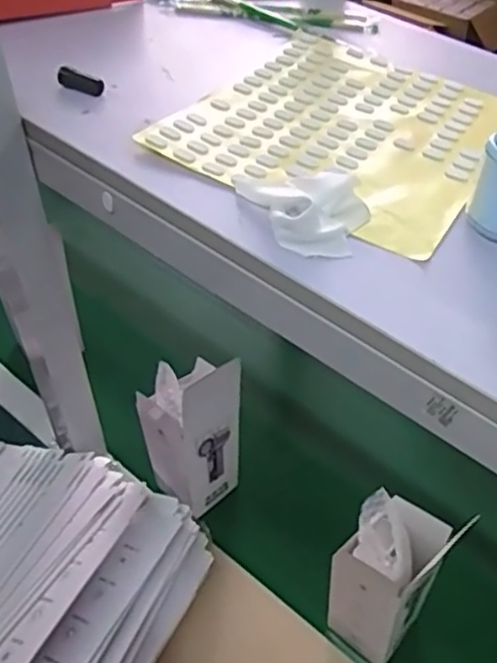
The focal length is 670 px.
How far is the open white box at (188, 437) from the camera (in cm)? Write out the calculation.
Opposite edges: (197, 358), (197, 518)
True size ≈ 17.7 cm
Size in the image = 518 − 358 = 160 px
Distance = focal length × true size / size in the image = 670 × 17.7 / 160 = 74.1 cm
